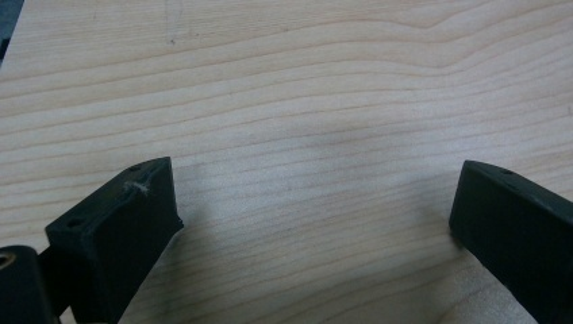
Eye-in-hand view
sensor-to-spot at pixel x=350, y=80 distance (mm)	126
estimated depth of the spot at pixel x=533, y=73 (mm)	123
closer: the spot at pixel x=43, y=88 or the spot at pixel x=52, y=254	spot at pixel x=52, y=254
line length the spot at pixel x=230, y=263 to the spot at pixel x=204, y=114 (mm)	61
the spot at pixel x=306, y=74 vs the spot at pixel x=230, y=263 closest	spot at pixel x=230, y=263
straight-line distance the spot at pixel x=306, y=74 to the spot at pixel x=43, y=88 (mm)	119
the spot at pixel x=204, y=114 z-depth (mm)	121
